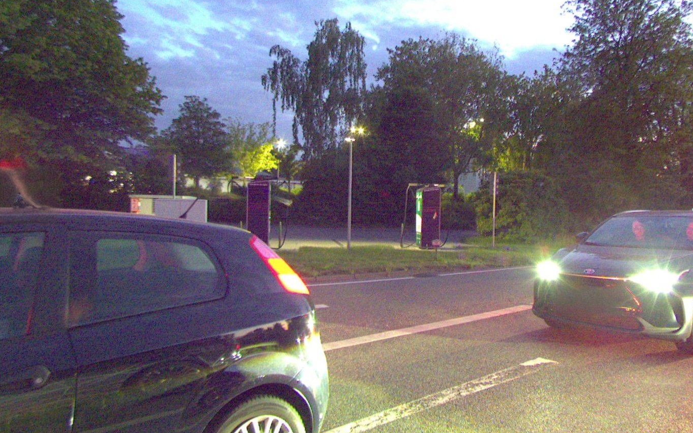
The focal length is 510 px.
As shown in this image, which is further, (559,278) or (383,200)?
(383,200)

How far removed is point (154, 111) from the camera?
23370 millimetres

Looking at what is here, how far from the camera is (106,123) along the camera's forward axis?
72.3ft

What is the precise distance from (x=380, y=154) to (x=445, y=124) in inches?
248

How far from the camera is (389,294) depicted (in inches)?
365

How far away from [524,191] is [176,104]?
3438 cm

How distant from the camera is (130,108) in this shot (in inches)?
834

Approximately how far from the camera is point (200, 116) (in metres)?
45.5

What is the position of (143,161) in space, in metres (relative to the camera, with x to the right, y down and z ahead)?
(-13.52, -3.55, 34.16)

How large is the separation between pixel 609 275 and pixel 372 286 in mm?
5417

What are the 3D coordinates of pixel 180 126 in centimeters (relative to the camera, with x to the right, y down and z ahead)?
(-1481, -774, 4563)

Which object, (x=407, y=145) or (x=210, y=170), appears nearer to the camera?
(x=407, y=145)

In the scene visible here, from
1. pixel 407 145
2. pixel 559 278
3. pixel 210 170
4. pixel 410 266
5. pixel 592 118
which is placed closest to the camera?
pixel 559 278

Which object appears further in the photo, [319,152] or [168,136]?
[168,136]

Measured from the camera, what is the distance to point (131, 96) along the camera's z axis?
21.0 metres

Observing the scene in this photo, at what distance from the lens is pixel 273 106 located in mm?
34949

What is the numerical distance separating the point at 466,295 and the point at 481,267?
16.3 feet

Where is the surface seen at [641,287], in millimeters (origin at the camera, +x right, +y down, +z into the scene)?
(3174, 732, 5355)

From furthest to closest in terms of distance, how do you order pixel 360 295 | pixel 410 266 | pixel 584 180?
pixel 584 180 > pixel 410 266 > pixel 360 295

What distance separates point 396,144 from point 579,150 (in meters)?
12.4

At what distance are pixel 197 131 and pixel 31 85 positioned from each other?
24247 millimetres

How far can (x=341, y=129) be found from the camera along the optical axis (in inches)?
1393

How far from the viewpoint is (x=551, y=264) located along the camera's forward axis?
6.23 metres
